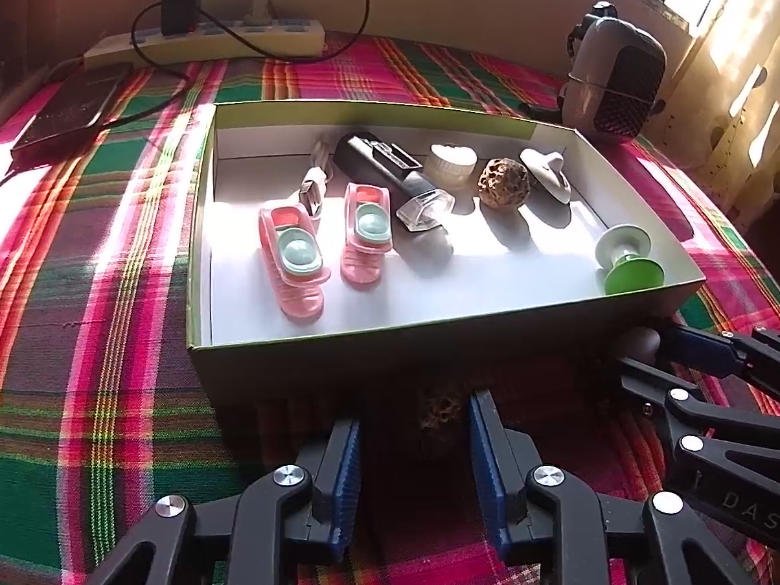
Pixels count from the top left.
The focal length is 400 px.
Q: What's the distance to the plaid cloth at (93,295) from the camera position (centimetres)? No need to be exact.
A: 13 centimetres.
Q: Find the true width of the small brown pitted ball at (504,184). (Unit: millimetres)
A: 29 millimetres.
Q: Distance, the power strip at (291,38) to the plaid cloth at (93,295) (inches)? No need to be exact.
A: 12 inches.
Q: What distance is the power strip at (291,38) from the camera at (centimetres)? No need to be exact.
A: 31 centimetres.
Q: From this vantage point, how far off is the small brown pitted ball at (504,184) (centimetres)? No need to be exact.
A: 20 centimetres.
